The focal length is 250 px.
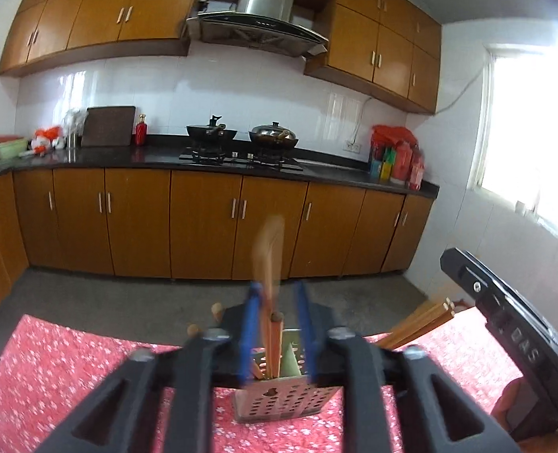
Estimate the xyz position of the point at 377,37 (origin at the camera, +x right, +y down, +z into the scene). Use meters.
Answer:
(0.708, -1.363, 1.260)

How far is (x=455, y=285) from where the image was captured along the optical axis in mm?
1475

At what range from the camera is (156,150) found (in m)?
1.362

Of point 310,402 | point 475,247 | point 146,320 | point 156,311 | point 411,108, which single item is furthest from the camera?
point 411,108

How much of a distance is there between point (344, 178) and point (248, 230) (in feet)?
2.240

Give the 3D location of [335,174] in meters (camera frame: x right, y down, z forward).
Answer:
(0.371, -0.339, 1.541)

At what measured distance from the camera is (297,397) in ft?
0.771

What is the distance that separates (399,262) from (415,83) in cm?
150.1

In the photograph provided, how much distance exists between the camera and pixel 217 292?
1428mm

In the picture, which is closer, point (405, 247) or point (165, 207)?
point (165, 207)

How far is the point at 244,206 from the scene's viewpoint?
1.313 m

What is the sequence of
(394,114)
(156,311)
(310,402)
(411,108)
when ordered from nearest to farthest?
(310,402)
(156,311)
(411,108)
(394,114)

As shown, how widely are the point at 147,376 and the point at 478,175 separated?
2086 mm

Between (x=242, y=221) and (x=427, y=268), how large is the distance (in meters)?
1.562

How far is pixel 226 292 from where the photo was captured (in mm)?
1450

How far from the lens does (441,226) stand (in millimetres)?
1655

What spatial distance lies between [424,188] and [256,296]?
2.086m

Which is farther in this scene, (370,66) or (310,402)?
(370,66)

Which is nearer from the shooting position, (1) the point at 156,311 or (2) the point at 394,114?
(1) the point at 156,311

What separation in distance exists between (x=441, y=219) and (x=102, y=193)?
2324mm

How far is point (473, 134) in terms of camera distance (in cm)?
130.8

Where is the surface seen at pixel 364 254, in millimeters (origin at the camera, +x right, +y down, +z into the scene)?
(632, 208, 1716)

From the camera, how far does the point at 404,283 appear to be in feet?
6.188
